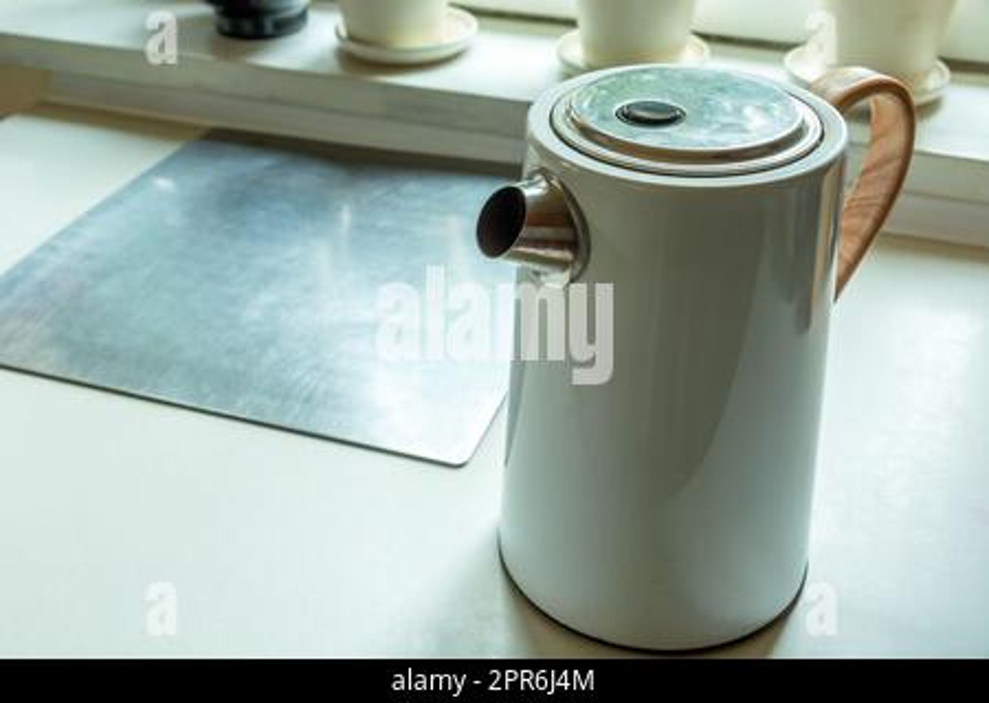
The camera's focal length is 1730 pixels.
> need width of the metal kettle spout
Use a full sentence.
The metal kettle spout is approximately 0.04 m in width.
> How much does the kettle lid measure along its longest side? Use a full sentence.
The overall length of the kettle lid works out to 0.11 m.
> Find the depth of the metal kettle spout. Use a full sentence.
In camera coordinates, the metal kettle spout has a depth of 0.70 m.
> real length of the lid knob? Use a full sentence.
In real life, the lid knob is about 0.03 m long.
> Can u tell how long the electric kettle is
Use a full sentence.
At full length, the electric kettle measures close to 0.24 m.
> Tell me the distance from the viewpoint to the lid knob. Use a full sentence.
In camera coordinates, the lid knob has a depth of 0.73 m.
